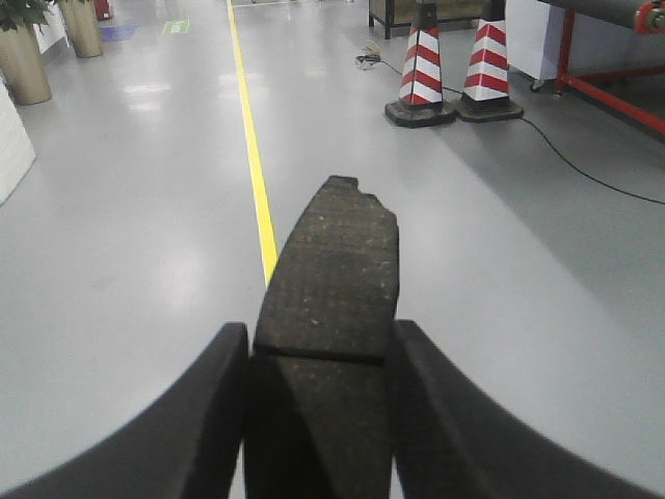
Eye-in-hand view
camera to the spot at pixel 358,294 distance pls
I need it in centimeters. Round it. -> 13 cm.
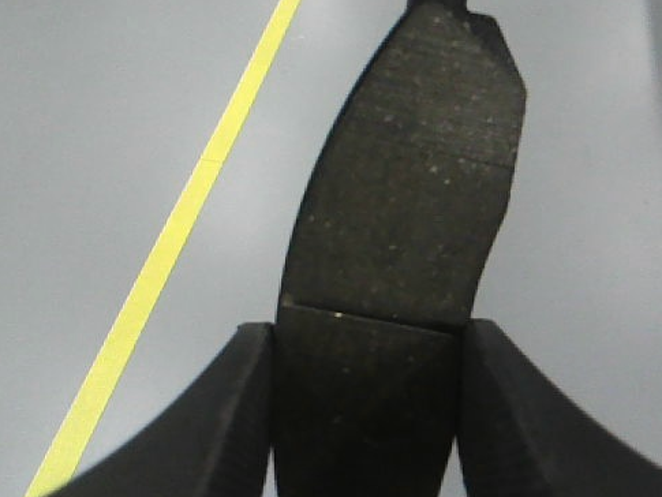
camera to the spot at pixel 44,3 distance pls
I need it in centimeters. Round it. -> 190 cm.
